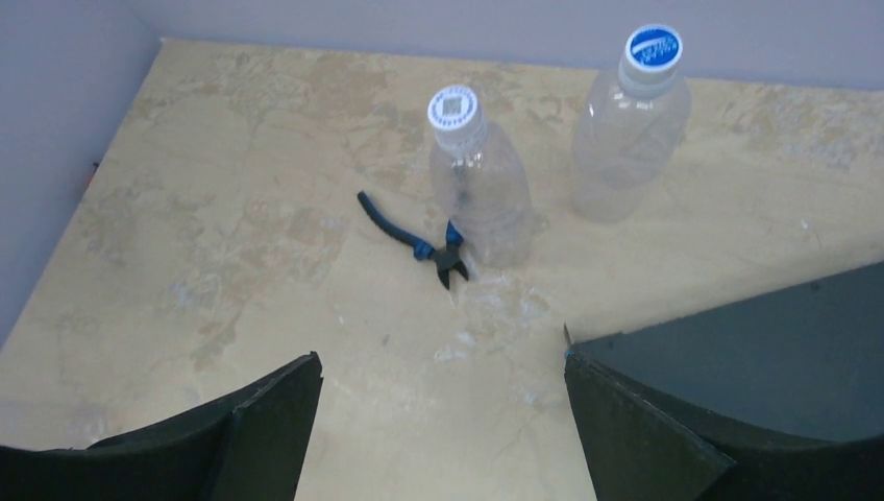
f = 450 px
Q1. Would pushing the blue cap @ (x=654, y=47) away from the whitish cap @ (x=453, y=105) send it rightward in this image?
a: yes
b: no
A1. a

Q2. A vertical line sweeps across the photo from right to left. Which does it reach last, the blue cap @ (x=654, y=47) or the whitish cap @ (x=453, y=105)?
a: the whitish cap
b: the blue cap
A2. a

